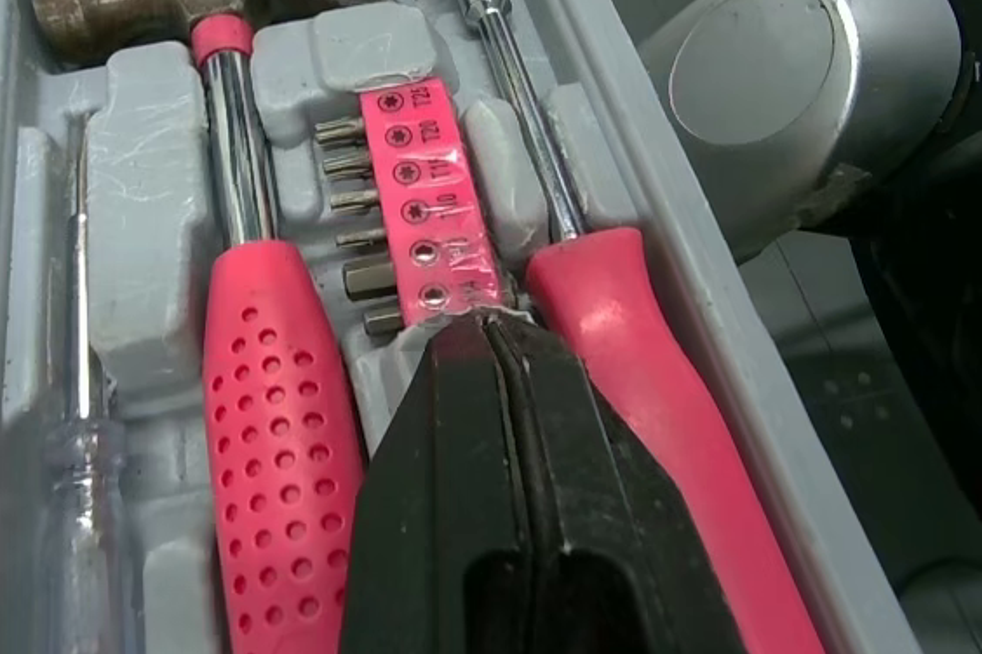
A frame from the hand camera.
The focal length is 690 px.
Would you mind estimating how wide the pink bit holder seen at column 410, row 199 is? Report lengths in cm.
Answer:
Maybe 1.5 cm.
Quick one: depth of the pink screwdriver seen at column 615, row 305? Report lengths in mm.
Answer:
92 mm from the camera.
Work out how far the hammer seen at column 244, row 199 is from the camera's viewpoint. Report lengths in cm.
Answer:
11.0 cm.
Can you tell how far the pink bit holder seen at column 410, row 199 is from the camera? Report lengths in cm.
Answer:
Somewhere near 10.6 cm.
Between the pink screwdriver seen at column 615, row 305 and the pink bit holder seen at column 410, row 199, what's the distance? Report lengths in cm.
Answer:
Close to 3.5 cm.
